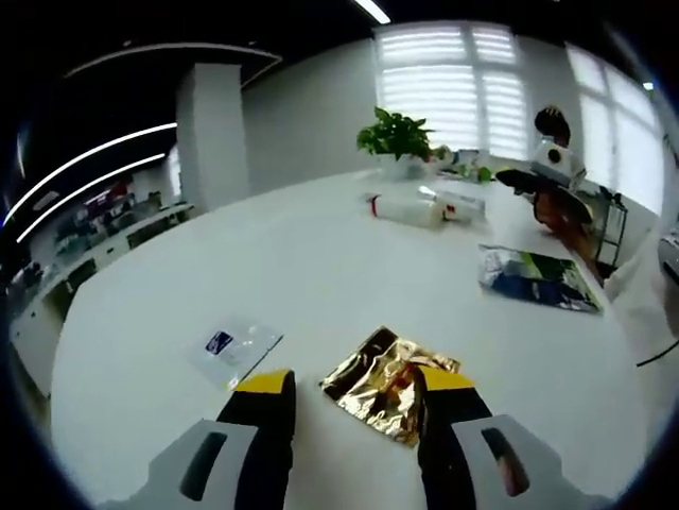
**whether the surface at (208, 163) is farther from the viewer than the surface at (494, 121)
True or false?**
true

**What's the camera's distance to the surface at (328, 116)? A rough figure will do. Reply in plain English.**
From where the picture was taken, the surface at (328, 116) is about 8 feet away.

**Kindly provide the distance between the surface at (187, 158) and the surface at (373, 228). A rough figure will do. Reply in plain English.**
Measured in 3D, the distance from the surface at (187, 158) to the surface at (373, 228) is 10 feet.

**How much distance lies between the surface at (208, 163) and the surface at (494, 121), point to point? A rough figure will do. Reply in plain English.**
A straight line from the surface at (208, 163) to the surface at (494, 121) would be 11 feet long.

**Is the surface at (439, 175) in front of the surface at (187, 158), as seen from the camera? True or false?**
true

**How far apart, point to point, are the surface at (439, 175) and the surface at (328, 116)? A rough figure will do. Reply in plain English.**
The surface at (439, 175) and the surface at (328, 116) sit about 6 feet from each other.

